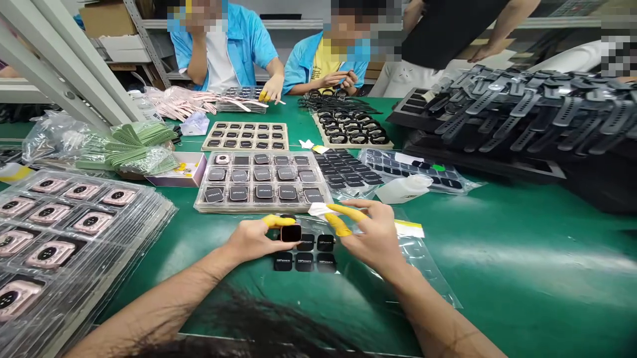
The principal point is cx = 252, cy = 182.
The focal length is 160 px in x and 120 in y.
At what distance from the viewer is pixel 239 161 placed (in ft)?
1.486

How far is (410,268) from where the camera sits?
229mm

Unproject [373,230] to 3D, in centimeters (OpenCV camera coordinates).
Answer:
(18.0, 9.4, 23.5)

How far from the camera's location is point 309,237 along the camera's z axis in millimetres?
311

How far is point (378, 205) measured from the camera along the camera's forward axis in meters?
0.251

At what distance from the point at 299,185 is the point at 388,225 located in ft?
0.605

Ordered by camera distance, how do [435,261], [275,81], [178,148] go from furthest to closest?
[275,81] → [178,148] → [435,261]

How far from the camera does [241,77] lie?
2.845 ft

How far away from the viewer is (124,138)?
35.4 centimetres

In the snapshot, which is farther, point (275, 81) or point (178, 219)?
point (275, 81)

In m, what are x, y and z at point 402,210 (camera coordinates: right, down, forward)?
(0.370, 0.093, 0.389)

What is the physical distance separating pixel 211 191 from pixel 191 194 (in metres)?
0.083

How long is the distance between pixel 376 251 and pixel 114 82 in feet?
2.489

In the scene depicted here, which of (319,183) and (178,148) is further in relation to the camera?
(178,148)

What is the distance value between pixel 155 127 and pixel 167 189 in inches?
9.27

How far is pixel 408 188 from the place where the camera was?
1.133 feet

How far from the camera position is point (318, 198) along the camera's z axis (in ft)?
1.160

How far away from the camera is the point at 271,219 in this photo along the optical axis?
26.3cm

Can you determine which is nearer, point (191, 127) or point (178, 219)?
point (178, 219)

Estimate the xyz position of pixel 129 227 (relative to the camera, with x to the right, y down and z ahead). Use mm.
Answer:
(-203, 99, 262)

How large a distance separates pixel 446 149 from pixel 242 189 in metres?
0.610

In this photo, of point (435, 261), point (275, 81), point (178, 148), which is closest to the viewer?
point (435, 261)

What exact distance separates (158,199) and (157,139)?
240 millimetres
